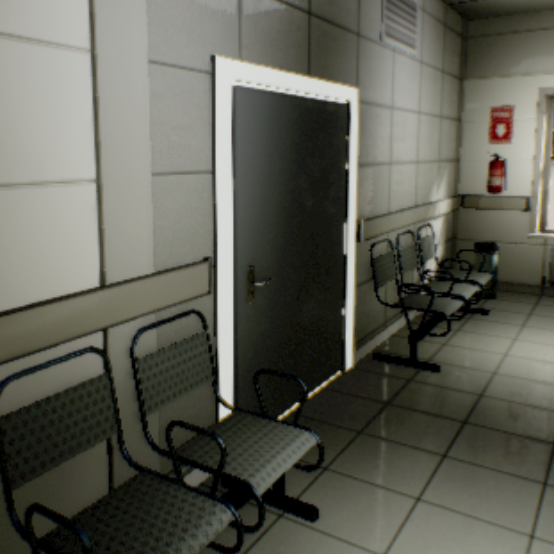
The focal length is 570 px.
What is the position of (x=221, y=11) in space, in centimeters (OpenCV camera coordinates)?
(-29, -135, 278)

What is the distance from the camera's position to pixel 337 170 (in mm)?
4165

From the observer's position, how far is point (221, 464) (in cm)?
216

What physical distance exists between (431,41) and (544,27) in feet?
5.61

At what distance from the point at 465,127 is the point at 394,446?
16.5 ft

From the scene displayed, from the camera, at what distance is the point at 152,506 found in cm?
206

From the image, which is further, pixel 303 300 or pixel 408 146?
pixel 408 146

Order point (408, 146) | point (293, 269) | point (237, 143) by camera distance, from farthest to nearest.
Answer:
point (408, 146)
point (293, 269)
point (237, 143)

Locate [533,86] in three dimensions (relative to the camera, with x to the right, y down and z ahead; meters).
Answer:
(2.95, -2.25, 6.86)

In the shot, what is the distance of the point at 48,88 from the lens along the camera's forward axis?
76.6 inches

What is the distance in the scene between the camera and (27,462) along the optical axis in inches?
76.7

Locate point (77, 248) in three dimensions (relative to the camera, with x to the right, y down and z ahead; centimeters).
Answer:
(-79, -12, 215)

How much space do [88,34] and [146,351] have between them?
4.44 feet

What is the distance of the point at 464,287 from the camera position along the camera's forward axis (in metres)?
5.53

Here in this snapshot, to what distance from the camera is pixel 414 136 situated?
570 centimetres

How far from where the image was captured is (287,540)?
8.68ft

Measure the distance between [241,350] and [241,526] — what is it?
129cm

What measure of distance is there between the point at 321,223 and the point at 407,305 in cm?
128

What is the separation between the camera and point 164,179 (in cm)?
255

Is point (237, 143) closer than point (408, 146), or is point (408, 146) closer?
point (237, 143)

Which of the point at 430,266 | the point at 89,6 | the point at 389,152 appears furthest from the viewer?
the point at 430,266

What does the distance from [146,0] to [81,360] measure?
5.03 feet
